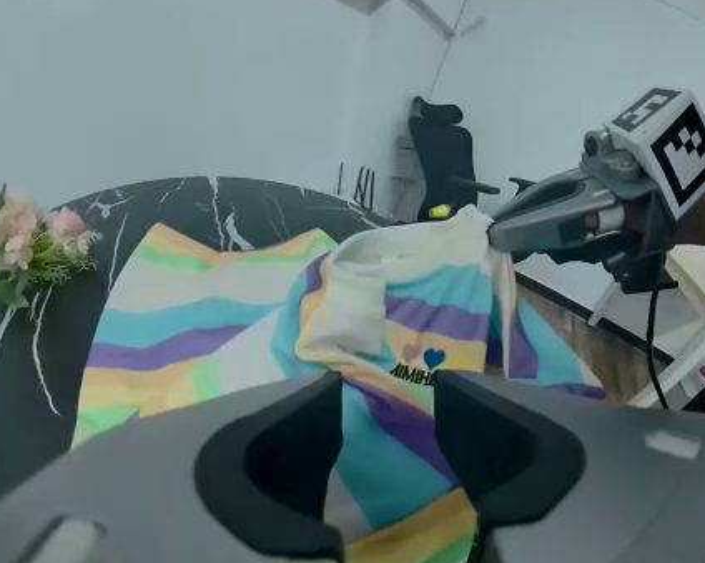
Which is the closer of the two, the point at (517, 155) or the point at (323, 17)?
the point at (323, 17)

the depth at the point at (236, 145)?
~798 mm

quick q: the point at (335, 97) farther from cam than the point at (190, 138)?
yes

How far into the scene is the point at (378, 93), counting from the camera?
~1056 mm

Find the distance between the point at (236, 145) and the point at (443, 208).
~991 mm

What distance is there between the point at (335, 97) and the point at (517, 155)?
~1132 mm

